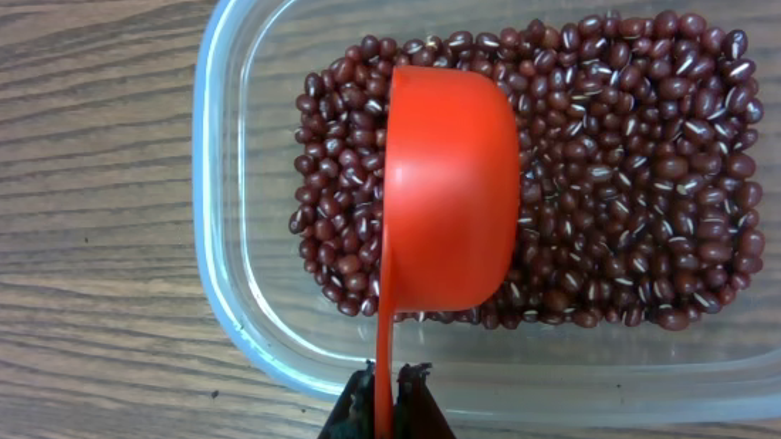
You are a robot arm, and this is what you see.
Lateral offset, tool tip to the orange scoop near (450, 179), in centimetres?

right 1.1 cm

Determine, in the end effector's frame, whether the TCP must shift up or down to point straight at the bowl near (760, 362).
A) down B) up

A)

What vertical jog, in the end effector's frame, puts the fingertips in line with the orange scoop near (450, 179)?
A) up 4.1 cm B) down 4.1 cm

A)

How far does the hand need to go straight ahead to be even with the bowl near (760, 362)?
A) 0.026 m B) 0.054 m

B)

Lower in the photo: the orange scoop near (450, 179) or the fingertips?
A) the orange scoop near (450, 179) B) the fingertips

B)

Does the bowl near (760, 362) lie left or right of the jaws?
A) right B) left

A)

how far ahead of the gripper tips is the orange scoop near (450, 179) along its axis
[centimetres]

1.6 cm

